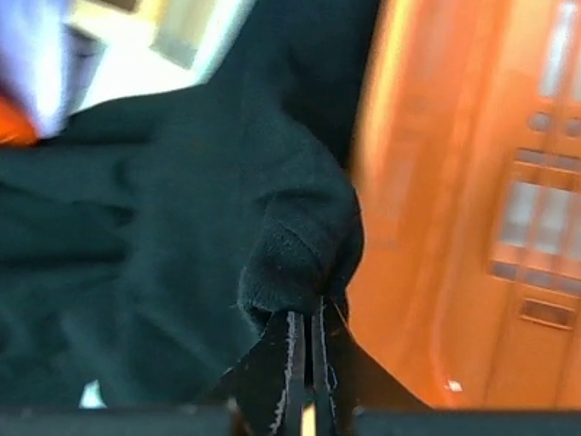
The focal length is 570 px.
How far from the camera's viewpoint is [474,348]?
261 millimetres

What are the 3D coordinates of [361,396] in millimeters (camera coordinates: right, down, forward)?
(10, 26, 81)

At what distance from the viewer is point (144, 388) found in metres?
0.322

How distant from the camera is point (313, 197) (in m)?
0.149

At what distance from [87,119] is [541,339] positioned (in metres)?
0.313

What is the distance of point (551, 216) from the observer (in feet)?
0.832

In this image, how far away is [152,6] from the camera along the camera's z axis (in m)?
0.327

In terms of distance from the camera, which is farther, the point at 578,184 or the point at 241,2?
the point at 241,2

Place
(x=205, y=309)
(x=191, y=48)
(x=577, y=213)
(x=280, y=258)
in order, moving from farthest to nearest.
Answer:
(x=191, y=48) > (x=205, y=309) > (x=577, y=213) > (x=280, y=258)

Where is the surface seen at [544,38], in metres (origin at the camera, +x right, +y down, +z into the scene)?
(0.115, -0.081, 0.252)

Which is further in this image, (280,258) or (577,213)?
(577,213)

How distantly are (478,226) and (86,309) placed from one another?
0.251 m

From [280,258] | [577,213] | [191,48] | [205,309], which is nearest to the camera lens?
[280,258]

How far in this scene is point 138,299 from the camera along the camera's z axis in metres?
0.330

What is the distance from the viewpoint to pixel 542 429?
0.105ft

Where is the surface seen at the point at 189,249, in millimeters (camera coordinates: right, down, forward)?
(-57, 18, 320)

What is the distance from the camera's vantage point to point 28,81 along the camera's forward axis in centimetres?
38.2

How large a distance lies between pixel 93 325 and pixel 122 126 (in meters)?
0.129

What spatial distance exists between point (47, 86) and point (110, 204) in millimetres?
90

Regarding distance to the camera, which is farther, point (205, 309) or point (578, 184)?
point (205, 309)

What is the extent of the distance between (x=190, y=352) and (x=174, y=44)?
0.596ft

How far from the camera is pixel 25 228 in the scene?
0.398m

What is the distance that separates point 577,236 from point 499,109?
6.8cm
